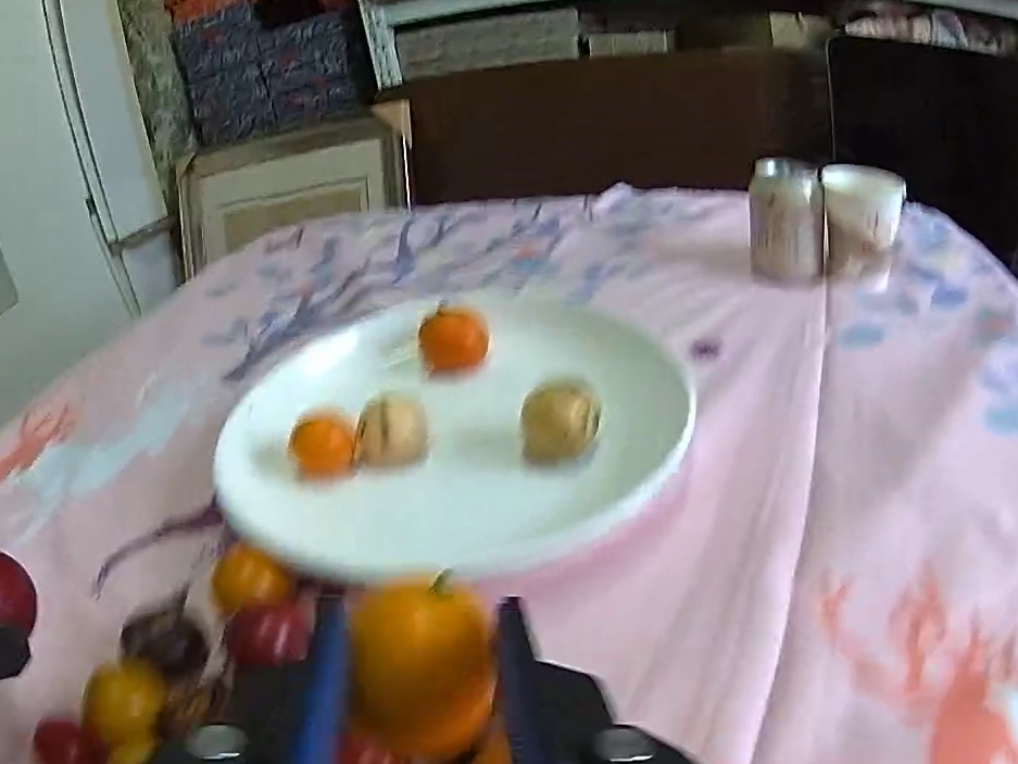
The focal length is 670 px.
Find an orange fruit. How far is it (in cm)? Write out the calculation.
Position in the image: (451, 338)
Edges: (418, 338), (488, 338)
Span in pixels = 488 − 418 = 70 px
Real span ≈ 4.3 cm
Distance from the camera = focal length × real span ÷ span in pixels = 670 × 4.3 ÷ 70 = 41.2 cm
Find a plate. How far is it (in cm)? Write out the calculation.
Position in the image: (475, 510)
Edges: (214, 467), (694, 407)
Span in pixels = √((694 − 214)² + (467 − 407)²) = 484 px
Real span ≈ 24.7 cm
Distance from the camera = focal length × real span ÷ span in pixels = 670 × 24.7 ÷ 484 = 34.2 cm
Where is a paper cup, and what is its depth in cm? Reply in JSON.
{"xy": [862, 200], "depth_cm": 39.7}
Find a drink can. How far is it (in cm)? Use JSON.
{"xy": [783, 186], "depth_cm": 43.5}
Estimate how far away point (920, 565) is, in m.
0.225
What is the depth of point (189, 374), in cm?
52.8
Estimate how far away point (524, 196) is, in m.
1.291
